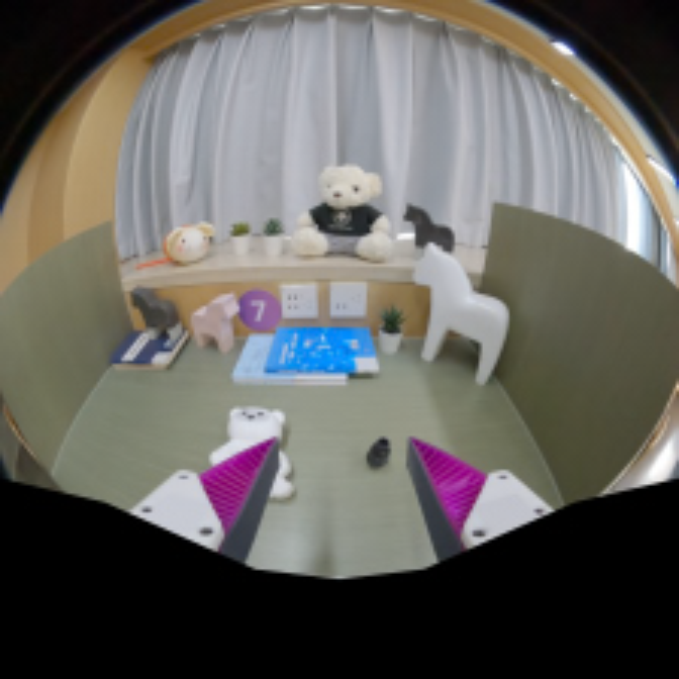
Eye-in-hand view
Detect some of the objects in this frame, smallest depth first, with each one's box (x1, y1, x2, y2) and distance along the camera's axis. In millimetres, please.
- small black object: [367, 436, 391, 467], 352 mm
- white teddy bear: [209, 406, 294, 500], 364 mm
- white horse figurine: [412, 242, 509, 385], 506 mm
- blue book: [233, 333, 346, 385], 554 mm
- small black object: [130, 288, 179, 333], 568 mm
- dark blue book: [109, 330, 188, 370], 568 mm
- blue book: [267, 327, 379, 373], 592 mm
- plush toy: [136, 221, 215, 270], 599 mm
- plush toy: [291, 164, 394, 264], 609 mm
- small potted plant: [379, 306, 406, 355], 611 mm
- dark gray horse figurine: [403, 203, 455, 252], 618 mm
- white power socket: [330, 282, 367, 318], 630 mm
- white power socket: [279, 285, 318, 318], 631 mm
- small potted plant: [264, 218, 285, 258], 646 mm
- purple round sign: [239, 291, 282, 330], 648 mm
- small potted plant: [230, 221, 252, 255], 666 mm

